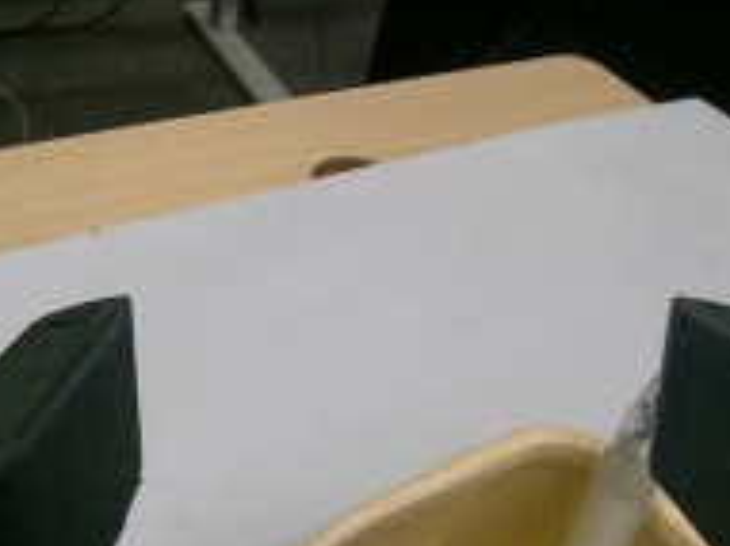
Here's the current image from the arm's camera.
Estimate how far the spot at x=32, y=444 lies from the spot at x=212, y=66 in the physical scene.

approx 69.6in

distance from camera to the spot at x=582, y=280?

It's 15.1in away.

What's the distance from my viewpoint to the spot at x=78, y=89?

It's roughly 63.7in from the lens.

